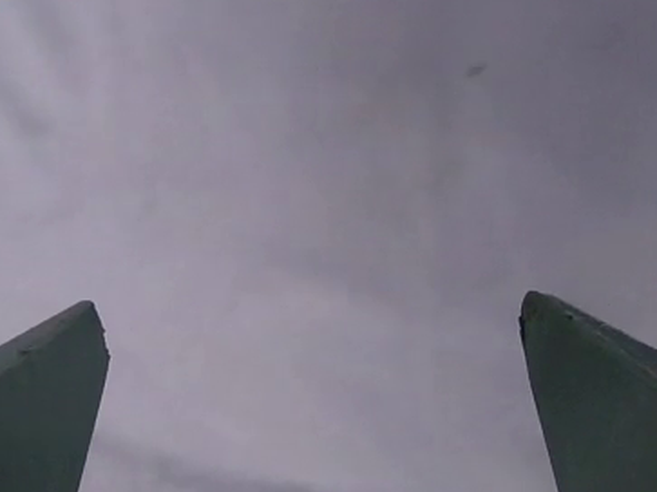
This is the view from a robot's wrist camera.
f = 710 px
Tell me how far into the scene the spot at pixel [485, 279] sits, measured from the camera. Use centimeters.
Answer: Around 24.8 cm
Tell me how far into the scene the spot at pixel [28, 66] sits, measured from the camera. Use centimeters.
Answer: Around 28.9 cm
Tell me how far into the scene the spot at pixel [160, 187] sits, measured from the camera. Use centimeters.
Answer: Around 28.1 cm
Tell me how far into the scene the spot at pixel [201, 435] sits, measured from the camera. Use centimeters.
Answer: Around 30.4 cm
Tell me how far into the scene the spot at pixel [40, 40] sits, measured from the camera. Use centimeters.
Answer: Around 28.3 cm
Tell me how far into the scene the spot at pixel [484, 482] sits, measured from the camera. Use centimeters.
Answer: Around 26.7 cm
